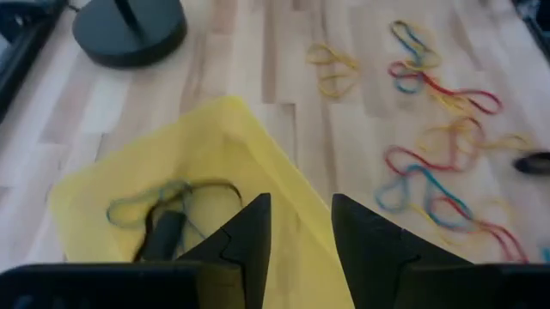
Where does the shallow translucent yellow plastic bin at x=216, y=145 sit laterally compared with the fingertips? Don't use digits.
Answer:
left: eight centimetres
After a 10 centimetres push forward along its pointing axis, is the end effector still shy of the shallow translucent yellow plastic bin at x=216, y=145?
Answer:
yes
